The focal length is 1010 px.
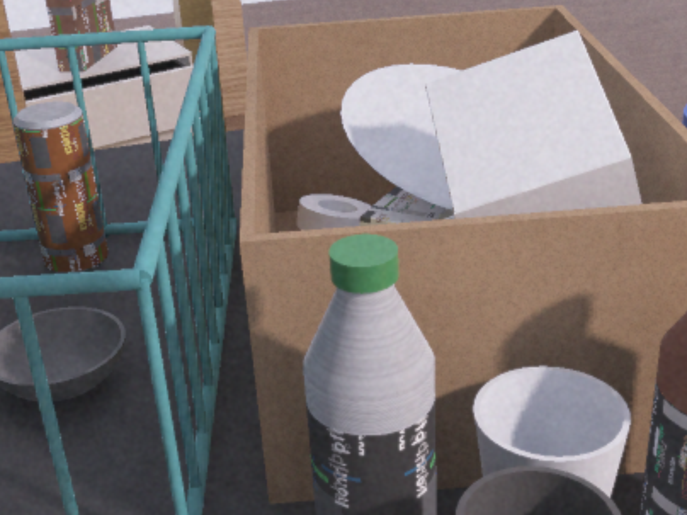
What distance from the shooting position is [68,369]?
69.9cm

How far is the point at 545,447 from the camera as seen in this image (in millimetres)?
539

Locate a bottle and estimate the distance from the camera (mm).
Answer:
(371, 437), 447 mm

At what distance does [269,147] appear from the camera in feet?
2.859

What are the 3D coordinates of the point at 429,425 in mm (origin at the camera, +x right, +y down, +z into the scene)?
(39, 77, 464)

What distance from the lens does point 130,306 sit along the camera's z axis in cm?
77.7

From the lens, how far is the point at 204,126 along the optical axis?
0.732 metres

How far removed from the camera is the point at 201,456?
600mm

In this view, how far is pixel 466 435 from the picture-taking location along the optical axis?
22.17 inches

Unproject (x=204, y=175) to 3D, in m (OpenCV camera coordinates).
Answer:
(-0.096, -0.057, 0.697)

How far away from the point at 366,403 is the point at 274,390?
0.365ft

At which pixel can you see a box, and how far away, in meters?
(531, 135), 0.572 meters

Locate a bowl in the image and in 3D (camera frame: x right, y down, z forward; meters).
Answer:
(62, 352), at (-0.200, 0.068, 0.715)

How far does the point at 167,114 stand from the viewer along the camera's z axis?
2051mm
